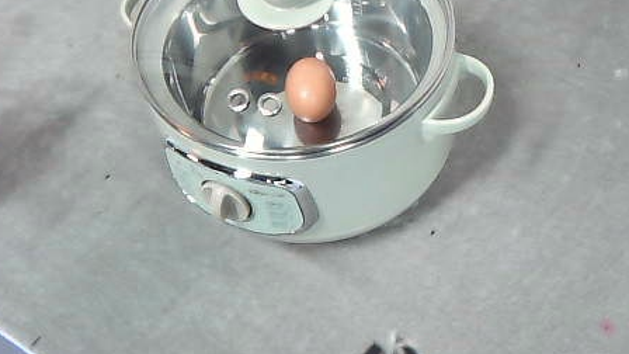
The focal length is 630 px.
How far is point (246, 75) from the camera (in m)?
0.554
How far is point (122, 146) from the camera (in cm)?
58.7
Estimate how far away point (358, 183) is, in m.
0.453
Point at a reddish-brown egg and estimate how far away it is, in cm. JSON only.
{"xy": [310, 87], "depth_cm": 49.6}
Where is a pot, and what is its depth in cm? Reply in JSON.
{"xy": [303, 169], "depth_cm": 42.6}
